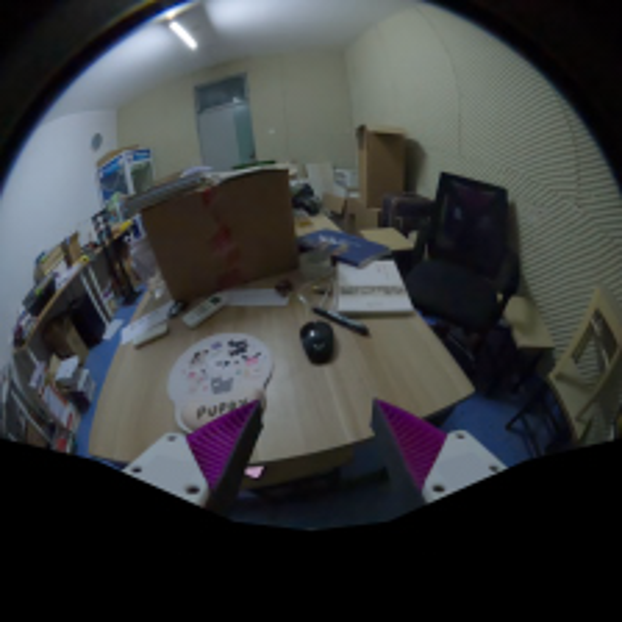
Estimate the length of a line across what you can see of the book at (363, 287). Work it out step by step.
True span ≈ 17.4 cm
Edges: (337, 287), (404, 287)
Span in pixels = 404 - 337 = 67 px
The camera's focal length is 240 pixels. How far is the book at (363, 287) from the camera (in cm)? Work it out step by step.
Distance from the camera = focal length * true span / span in pixels = 240 * 17.4 / 67 = 62.3 cm
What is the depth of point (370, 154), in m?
1.80
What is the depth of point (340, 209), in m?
2.87
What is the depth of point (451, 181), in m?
1.12
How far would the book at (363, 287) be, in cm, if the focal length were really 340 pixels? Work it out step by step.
Distance from the camera = focal length * true span / span in pixels = 340 * 17.4 / 67 = 88.3 cm
